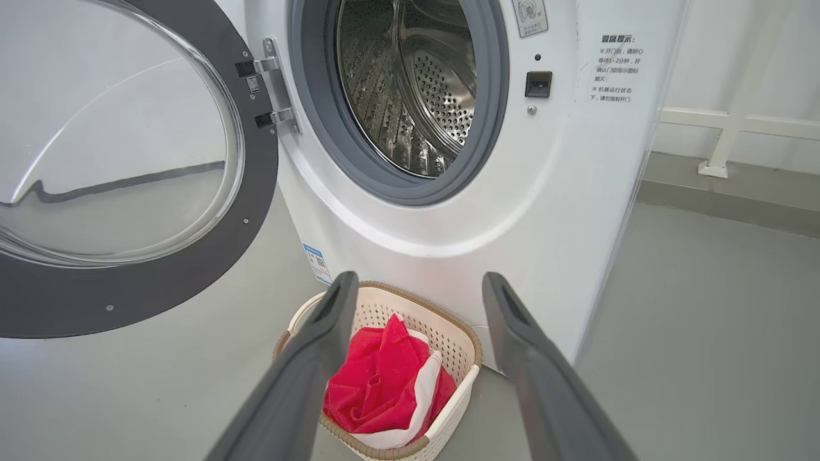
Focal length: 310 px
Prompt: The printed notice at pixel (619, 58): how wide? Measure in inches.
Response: 1.3 inches

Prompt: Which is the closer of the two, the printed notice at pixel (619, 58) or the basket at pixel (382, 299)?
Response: The printed notice

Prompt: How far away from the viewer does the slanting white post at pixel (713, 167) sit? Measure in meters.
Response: 0.885 meters

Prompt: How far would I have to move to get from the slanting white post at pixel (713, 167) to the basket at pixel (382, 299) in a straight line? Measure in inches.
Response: 40.6 inches

